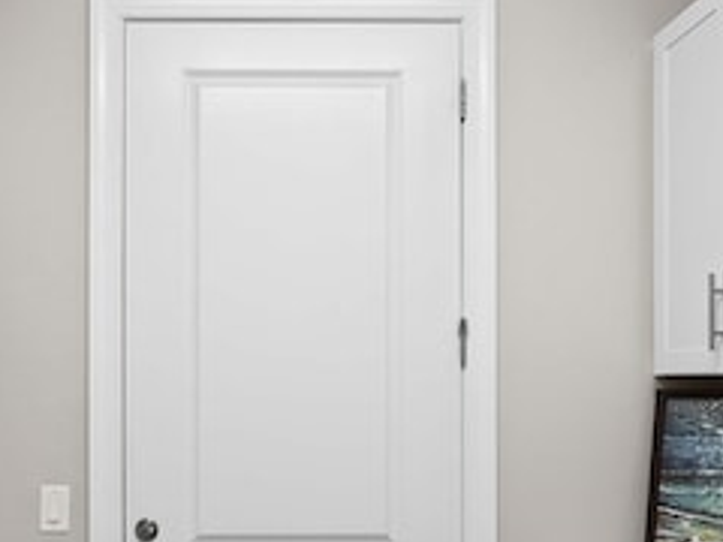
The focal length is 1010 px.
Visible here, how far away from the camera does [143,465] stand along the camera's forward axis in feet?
7.83

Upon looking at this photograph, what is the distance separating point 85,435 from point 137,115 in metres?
0.79

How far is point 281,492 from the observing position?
7.94ft

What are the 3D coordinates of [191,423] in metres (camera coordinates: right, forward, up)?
(-0.42, 2.41, -0.37)

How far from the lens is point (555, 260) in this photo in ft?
8.41

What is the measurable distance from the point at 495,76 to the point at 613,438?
0.94 m

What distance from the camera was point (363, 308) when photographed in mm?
2476

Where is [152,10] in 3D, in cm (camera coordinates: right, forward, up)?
(-52, 250, 63)

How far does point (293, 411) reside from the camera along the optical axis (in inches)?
96.0

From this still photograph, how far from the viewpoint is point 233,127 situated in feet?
8.24

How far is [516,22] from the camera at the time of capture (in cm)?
262

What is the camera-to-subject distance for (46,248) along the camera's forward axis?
2.44m

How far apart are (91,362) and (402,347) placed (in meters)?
0.76

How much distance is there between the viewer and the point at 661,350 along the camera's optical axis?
2476 mm

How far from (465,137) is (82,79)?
950 mm

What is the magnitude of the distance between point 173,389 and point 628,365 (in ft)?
3.70

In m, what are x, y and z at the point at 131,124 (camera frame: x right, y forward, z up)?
(-0.57, 2.49, 0.35)

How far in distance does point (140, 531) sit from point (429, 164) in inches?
45.1
